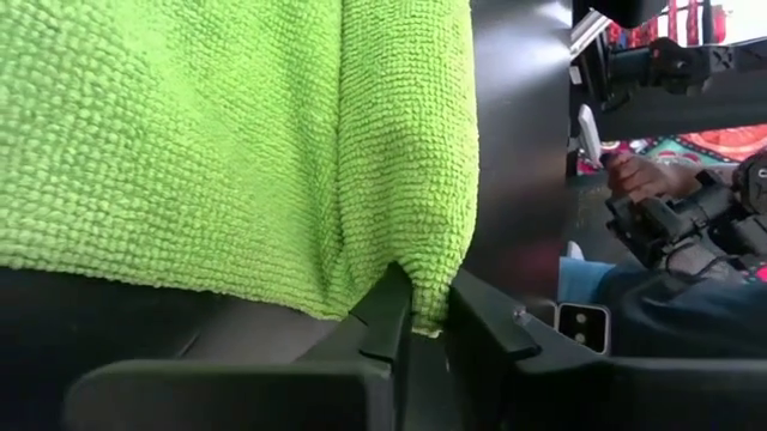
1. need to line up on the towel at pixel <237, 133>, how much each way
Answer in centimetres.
Left: 4.8 cm, then up: 4.2 cm
